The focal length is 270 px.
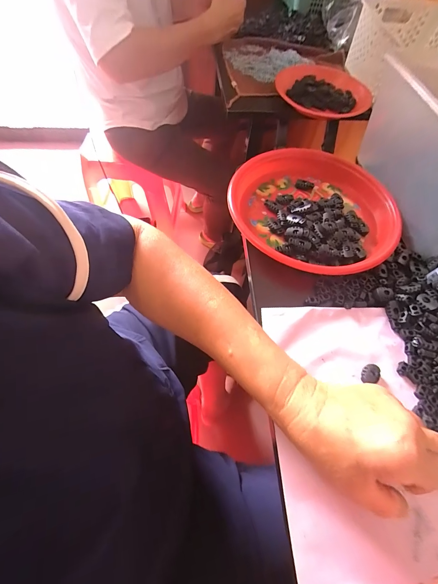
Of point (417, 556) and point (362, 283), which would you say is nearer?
point (417, 556)

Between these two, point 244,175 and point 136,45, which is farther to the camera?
point 136,45

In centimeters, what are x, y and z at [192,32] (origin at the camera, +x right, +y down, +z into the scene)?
(-5.6, -54.8, 55.9)

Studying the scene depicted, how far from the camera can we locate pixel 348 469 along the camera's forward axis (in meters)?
0.188

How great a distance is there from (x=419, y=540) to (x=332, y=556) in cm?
7.4

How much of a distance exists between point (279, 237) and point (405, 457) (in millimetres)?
274

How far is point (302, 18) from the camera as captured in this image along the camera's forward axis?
2.403 ft

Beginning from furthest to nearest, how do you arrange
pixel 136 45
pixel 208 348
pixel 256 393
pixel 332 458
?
pixel 136 45 → pixel 208 348 → pixel 256 393 → pixel 332 458

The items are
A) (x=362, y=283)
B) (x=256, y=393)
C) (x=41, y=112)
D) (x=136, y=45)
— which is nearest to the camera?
(x=256, y=393)

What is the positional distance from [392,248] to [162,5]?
2.772 ft

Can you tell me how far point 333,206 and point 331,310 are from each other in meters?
0.166

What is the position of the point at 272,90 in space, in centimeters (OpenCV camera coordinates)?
(11.5, -43.6, 57.3)

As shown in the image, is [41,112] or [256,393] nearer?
[256,393]

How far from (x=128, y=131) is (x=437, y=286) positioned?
0.858 metres

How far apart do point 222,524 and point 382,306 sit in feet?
1.237

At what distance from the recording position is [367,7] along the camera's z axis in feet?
1.835

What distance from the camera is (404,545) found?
214mm

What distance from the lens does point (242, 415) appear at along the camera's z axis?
0.890m

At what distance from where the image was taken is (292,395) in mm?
215

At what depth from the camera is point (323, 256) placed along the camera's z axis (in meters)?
0.341

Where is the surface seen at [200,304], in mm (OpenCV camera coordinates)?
(-17, 11, 247)

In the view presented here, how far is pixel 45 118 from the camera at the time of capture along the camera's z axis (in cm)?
80.7

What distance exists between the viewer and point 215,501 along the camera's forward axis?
1.300 feet
